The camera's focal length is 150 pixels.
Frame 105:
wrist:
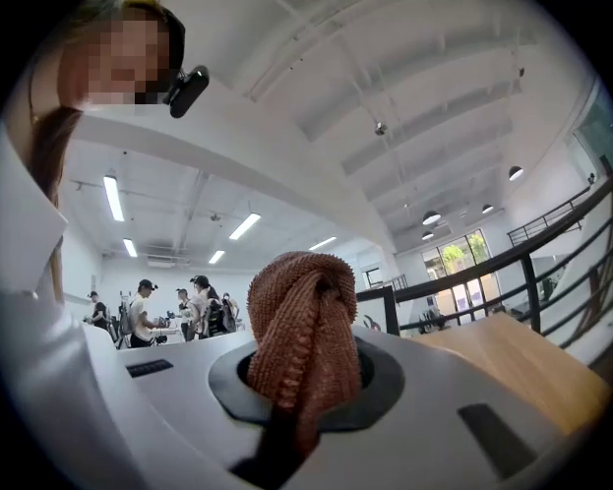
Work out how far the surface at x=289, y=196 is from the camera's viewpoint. 1.63 meters or so.
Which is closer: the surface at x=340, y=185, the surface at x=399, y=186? It's the surface at x=340, y=185.
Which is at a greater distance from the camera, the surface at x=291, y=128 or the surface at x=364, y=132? That would be the surface at x=364, y=132.
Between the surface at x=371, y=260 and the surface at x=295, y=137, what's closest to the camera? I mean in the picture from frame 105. The nearer one is the surface at x=295, y=137.
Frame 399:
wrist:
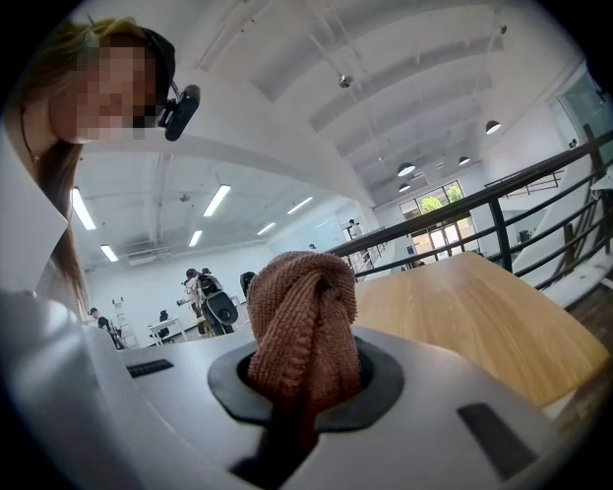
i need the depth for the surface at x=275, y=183 It's about 4.76 meters away.
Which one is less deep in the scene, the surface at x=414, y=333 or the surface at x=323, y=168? The surface at x=414, y=333, by the look of it.
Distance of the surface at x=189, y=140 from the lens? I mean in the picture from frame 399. 0.85 meters from the camera.
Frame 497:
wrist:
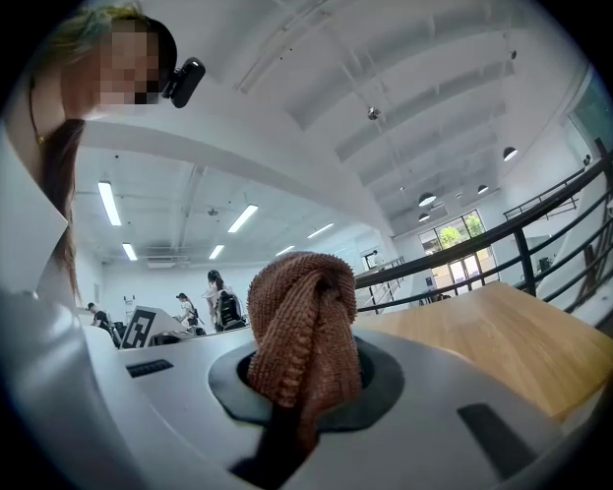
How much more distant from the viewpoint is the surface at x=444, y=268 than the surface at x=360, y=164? The surface at x=444, y=268 is 2.27 meters farther back.
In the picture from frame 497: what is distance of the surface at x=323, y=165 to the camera I'd estimate 2.43 meters.
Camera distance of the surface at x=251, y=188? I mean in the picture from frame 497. It's 3.63 meters away.
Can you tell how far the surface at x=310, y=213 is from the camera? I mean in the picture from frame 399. The camera is 6.91 meters from the surface at x=310, y=213.
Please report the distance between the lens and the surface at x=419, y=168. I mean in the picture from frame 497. 4.11 meters, roughly.
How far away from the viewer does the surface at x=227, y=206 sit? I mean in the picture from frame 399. I'd estimate 4.81 meters.
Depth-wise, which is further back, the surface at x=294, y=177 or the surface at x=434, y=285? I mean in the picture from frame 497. I'd go with the surface at x=434, y=285.
